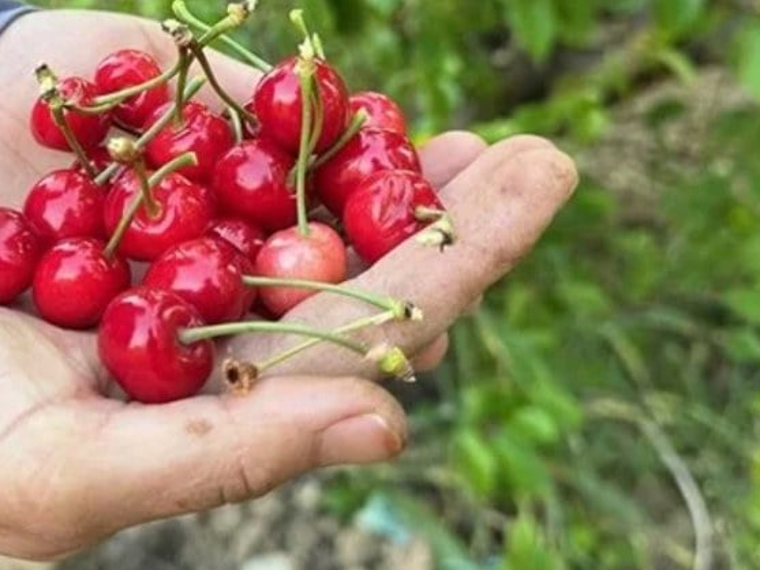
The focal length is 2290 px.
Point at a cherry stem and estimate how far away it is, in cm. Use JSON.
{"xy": [272, 329], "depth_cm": 41.1}
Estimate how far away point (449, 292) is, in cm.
42.3
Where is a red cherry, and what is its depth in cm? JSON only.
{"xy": [153, 347], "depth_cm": 41.2}
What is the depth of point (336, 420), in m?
0.38
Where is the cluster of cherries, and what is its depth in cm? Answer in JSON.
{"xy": [202, 210], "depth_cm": 47.1}
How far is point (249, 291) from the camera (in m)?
0.45
